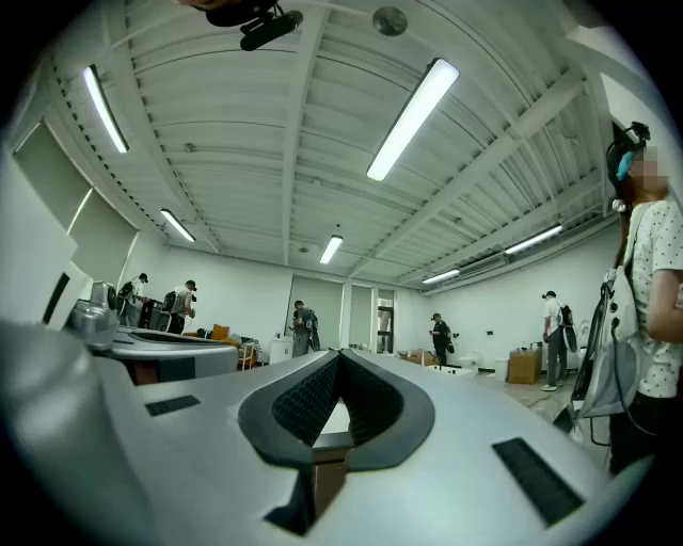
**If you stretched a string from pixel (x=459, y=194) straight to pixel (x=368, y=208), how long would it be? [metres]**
1.23

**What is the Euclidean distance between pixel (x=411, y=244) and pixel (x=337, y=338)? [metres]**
3.11

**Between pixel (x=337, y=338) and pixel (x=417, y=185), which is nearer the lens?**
pixel (x=417, y=185)

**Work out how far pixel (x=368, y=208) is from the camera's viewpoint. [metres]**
2.28

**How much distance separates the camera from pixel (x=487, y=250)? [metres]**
2.84

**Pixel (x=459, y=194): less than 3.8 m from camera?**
Yes.

